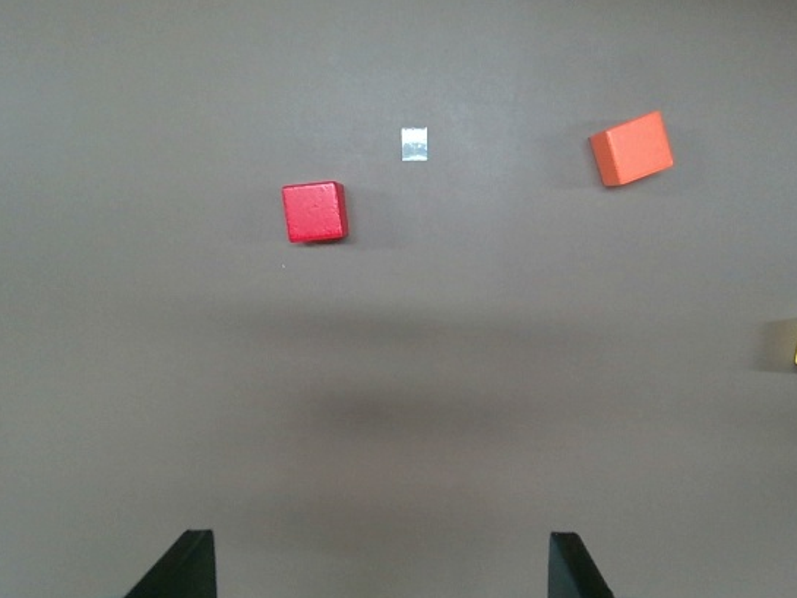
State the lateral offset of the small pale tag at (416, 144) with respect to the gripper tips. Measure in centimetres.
0.6 cm right
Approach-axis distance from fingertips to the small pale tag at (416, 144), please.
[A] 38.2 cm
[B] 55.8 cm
A
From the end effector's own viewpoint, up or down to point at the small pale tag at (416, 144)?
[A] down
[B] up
B
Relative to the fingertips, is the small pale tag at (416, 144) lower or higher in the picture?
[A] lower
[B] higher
B
